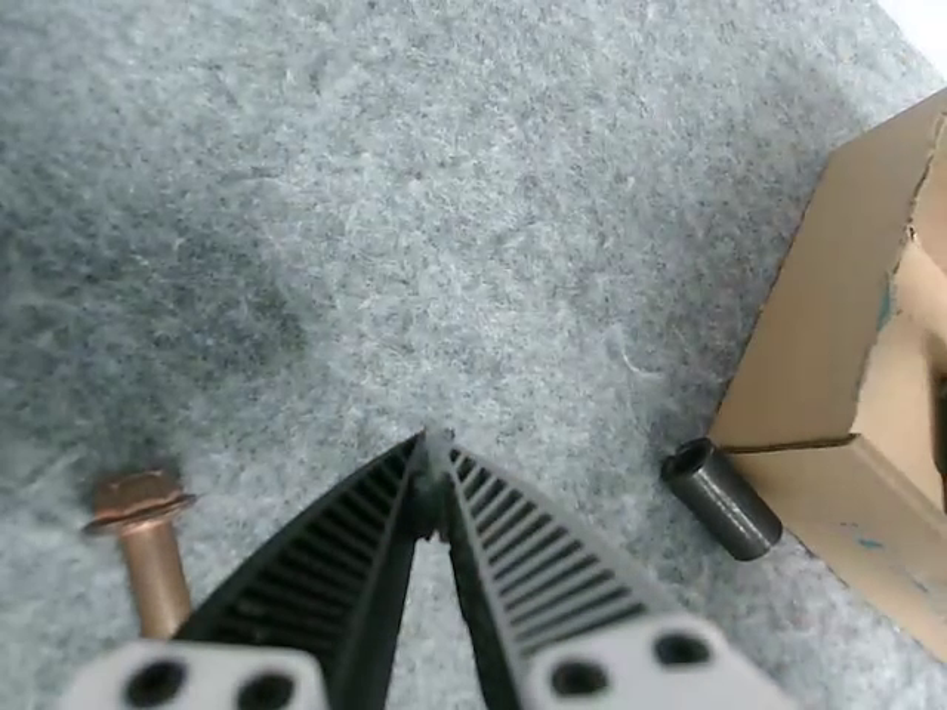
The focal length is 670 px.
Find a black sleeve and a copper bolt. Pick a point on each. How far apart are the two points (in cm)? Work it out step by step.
Black sleeve: pixel (721, 500), depth ≈ 18.8 cm
Copper bolt: pixel (150, 550), depth ≈ 12.8 cm
Gap across the image ≈ 13.1 cm
Depth gap = 18.8 - 12.8 = 6.0 cm
Straight-line distance = √(gap across the image² + depth gap²) = √(13.1² + 6.0²) = 14.4 cm
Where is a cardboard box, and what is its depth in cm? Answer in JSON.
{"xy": [829, 355], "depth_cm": 18.6}
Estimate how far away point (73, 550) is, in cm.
13.1
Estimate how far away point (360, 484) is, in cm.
11.4
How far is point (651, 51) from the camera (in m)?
0.236
